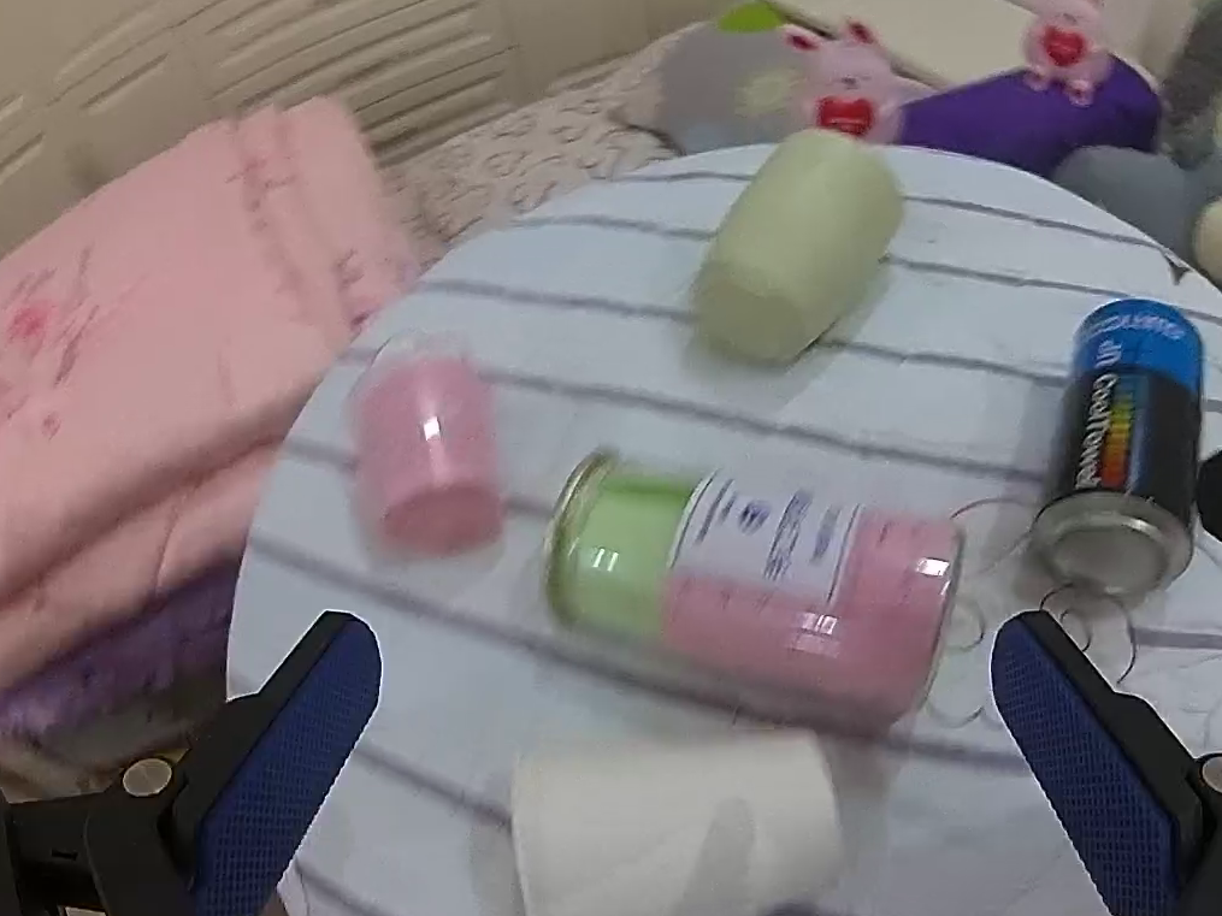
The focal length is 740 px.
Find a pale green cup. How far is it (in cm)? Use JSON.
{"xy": [793, 255], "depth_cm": 32.2}
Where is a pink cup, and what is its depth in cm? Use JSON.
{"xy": [426, 430], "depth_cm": 29.1}
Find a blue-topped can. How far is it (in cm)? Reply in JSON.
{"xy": [1115, 522], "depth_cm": 22.0}
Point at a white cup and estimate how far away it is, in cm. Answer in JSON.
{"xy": [639, 843], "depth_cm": 16.9}
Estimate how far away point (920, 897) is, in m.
0.194
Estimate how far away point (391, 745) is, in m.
0.252
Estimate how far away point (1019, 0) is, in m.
1.197
